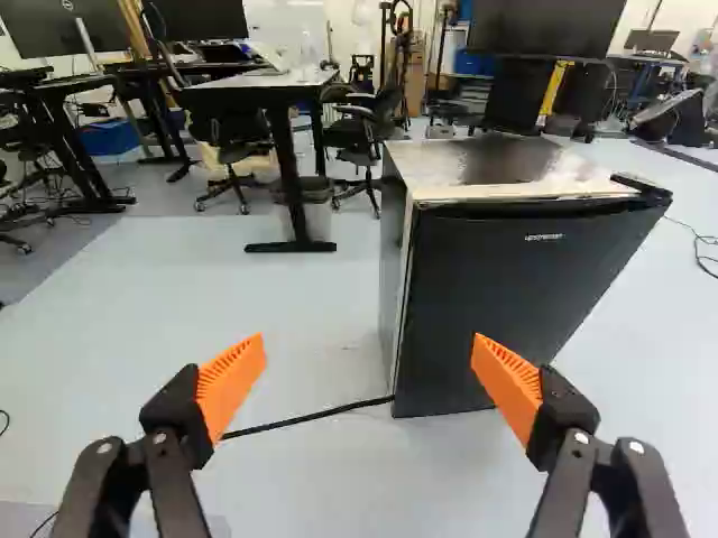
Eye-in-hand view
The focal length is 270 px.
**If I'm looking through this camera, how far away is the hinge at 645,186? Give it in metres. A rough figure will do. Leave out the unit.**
0.48

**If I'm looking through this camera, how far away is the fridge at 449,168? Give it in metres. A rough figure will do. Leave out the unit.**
0.56

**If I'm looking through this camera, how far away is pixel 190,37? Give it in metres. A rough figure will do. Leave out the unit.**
1.52

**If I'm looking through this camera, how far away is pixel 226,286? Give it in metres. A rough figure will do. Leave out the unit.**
1.41

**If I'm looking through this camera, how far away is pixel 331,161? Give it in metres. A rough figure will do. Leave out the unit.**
2.93

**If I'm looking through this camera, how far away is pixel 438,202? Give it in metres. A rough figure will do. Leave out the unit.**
0.45

